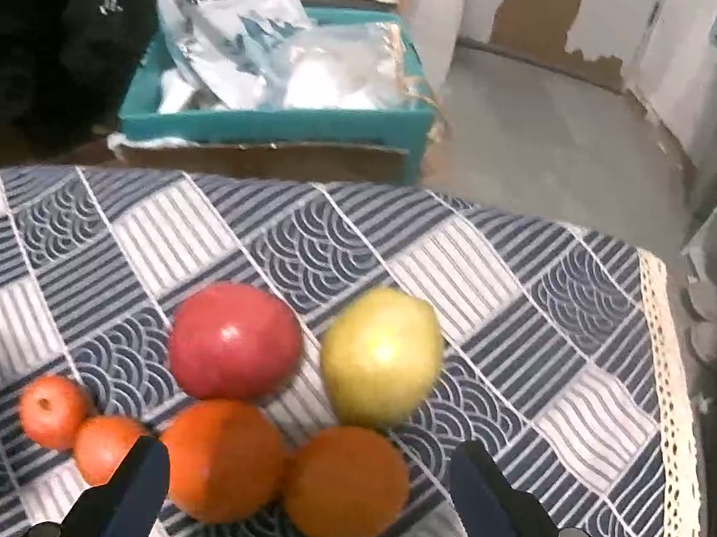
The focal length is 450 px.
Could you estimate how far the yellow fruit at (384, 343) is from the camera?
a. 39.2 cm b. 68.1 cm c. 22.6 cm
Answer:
c.
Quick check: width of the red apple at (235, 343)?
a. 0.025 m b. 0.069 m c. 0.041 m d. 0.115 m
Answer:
b.
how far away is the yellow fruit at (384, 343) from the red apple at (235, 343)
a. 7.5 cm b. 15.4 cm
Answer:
a.
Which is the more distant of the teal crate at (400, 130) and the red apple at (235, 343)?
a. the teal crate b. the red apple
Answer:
a.
